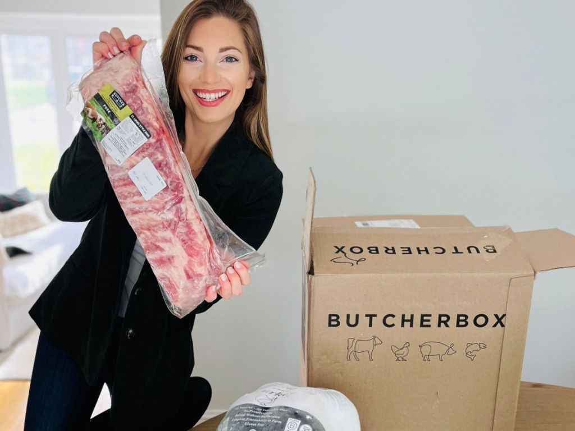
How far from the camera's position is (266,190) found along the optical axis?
1076 millimetres

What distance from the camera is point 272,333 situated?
1.89 metres

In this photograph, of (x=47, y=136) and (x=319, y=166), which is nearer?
(x=319, y=166)

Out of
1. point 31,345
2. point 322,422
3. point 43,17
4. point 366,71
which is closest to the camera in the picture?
point 322,422

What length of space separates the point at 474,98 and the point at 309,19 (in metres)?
0.56

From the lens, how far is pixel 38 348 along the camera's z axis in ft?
3.56

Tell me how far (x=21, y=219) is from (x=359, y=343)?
356 centimetres

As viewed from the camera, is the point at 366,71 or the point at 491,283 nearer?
the point at 491,283

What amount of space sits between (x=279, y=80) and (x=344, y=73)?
0.20 metres

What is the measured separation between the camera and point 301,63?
162 cm

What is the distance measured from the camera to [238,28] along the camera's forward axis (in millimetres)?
1018

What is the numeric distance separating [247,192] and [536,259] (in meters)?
0.53

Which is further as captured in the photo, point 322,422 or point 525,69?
point 525,69

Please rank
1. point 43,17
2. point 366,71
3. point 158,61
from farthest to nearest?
1. point 43,17
2. point 366,71
3. point 158,61

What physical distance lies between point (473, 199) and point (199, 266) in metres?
1.16

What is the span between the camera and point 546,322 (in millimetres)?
1856

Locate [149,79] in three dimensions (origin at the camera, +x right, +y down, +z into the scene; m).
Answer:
(-0.23, -0.23, 0.90)

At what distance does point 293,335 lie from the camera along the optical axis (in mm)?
1888

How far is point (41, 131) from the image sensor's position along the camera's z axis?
502 centimetres

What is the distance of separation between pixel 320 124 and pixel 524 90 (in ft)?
2.09

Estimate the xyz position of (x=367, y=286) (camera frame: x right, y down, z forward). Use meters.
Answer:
(0.12, 0.11, 0.84)

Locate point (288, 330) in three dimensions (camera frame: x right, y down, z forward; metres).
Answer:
(0.00, 0.40, 1.88)

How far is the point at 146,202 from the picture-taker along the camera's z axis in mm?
856
